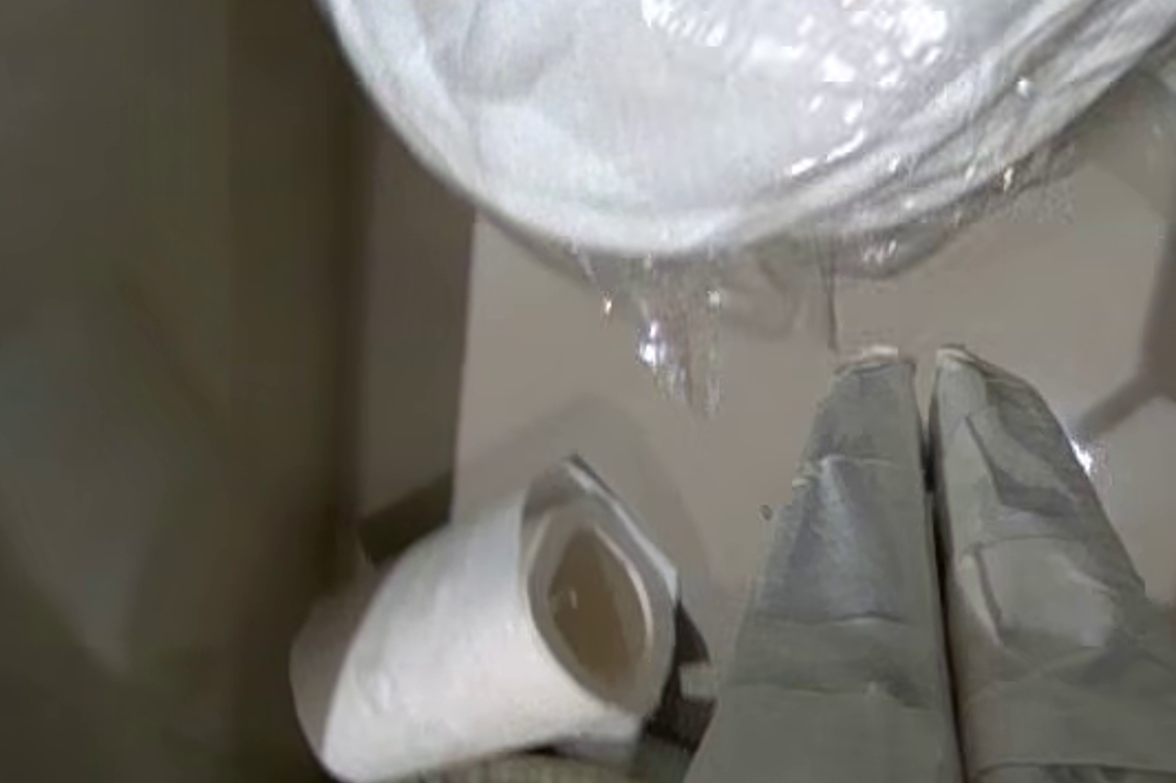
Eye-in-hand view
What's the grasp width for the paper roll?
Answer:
0.065 m.
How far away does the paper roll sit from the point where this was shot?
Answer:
0.369 m.
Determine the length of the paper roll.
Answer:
0.116 m.
